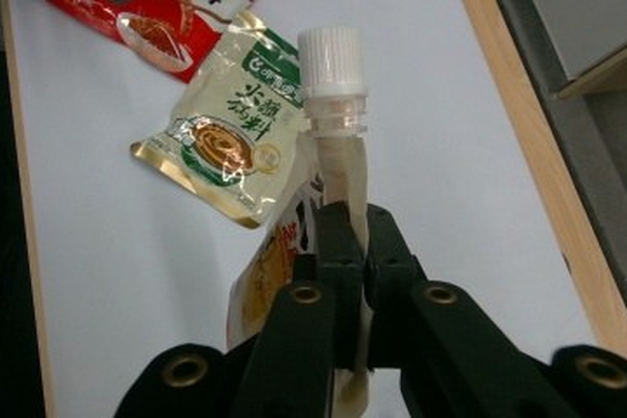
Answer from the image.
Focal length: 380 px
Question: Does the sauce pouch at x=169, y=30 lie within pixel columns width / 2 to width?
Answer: No

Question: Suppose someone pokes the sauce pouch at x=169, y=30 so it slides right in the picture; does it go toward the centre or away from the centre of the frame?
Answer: Toward the centre

